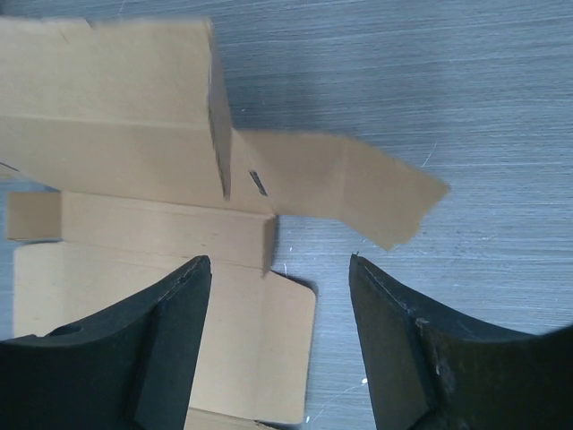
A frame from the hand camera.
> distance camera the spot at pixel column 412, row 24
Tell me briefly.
Maybe 32.7 centimeters.
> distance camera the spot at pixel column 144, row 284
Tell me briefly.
It's 40.1 centimeters away.
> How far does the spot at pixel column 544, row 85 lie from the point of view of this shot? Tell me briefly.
31.5 centimeters.
